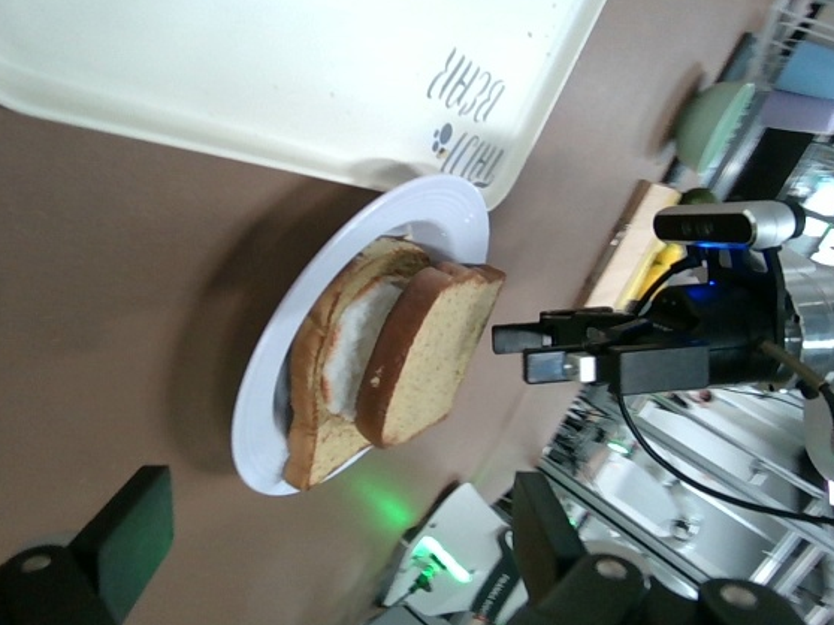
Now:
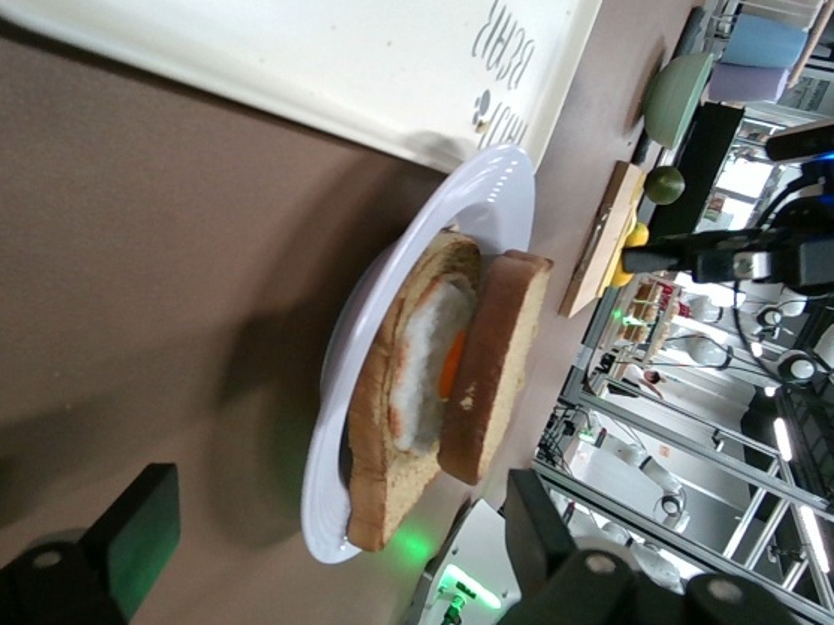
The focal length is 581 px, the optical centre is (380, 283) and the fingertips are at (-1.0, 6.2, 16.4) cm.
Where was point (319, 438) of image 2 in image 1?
[246, 389]
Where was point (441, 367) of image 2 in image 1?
[370, 351]
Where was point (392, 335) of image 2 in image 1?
[327, 320]
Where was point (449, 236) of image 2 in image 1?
[394, 245]
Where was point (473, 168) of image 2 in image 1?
[405, 191]
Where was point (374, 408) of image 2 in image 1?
[308, 376]
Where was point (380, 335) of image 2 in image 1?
[316, 319]
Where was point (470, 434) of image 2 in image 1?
[375, 406]
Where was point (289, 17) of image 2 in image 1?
[232, 83]
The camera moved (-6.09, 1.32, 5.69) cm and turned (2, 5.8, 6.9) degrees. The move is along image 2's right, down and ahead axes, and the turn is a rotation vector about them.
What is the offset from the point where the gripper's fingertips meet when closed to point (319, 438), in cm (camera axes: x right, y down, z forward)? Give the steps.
Match in image 1: (246, 389)
Lens distortion: small
With the camera's turn undone = (246, 389) rotated by (-2, -5.8, -6.9) degrees = (197, 433)
Shift in x = 197 - 319 = -122 px
Pixels from centre = 197 - 380 = -183 px
Depth = (focal length * move right - pixels from centre * move ahead) / shift = (581 * (-6.09) - (-183) * 5.69) / (-122) = (-3538.29 - (-1041.27)) / (-122) = -2497.02 / (-122) = 20.5 cm
Right of the camera = (x - centre x) * depth / focal length = (319 - 380) * 20.5 / 581 = -2.2 cm
Down from the camera = (y - centre y) * depth / focal length = (438 - 283) * 20.5 / 581 = 5.5 cm
Offset = (right, down, depth) - fingertips = (-2.2, 5.5, 20.5) - (-1.0, 6.2, 16.4) = (-1.2, -0.7, 4.1) cm
Is that point where the fingertips would close? no
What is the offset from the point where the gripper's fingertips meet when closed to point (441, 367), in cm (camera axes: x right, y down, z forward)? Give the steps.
Match in image 1: (370, 351)
Lens distortion: small
With the camera's turn undone = (370, 351) rotated by (-2, -5.8, -6.9) degrees = (320, 376)
Shift in x = 320 - 441 = -121 px
Pixels from centre = 320 - 380 = -60 px
Depth = (focal length * move right - pixels from centre * move ahead) / shift = (581 * (-6.09) - (-60) * 5.69) / (-121) = (-3538.29 - (-341.4)) / (-121) = -3196.89 / (-121) = 26.4 cm
Right of the camera = (x - centre x) * depth / focal length = (441 - 380) * 26.4 / 581 = 2.8 cm
Down from the camera = (y - centre y) * depth / focal length = (367 - 283) * 26.4 / 581 = 3.8 cm
Offset = (right, down, depth) - fingertips = (2.8, 3.8, 26.4) - (-1.0, 6.2, 16.4) = (3.8, -2.4, 10.0) cm
Is that point where the fingertips would close? no
